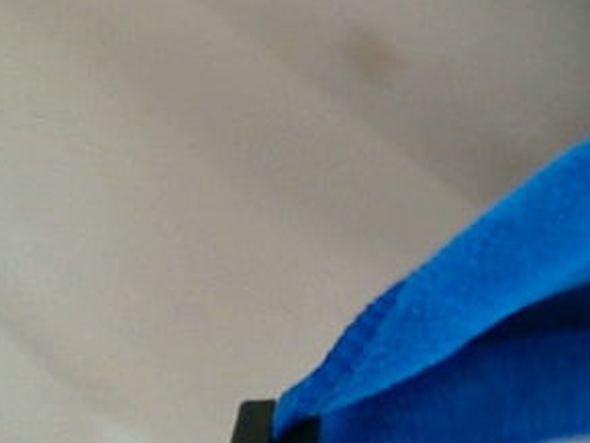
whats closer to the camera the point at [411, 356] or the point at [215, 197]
The point at [411, 356]
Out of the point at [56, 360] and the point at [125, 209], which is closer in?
The point at [125, 209]
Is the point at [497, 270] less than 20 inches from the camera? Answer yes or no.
Yes
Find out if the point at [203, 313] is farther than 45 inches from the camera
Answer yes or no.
No
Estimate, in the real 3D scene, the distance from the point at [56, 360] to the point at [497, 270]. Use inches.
21.9 inches
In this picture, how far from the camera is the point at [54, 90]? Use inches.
22.5 inches
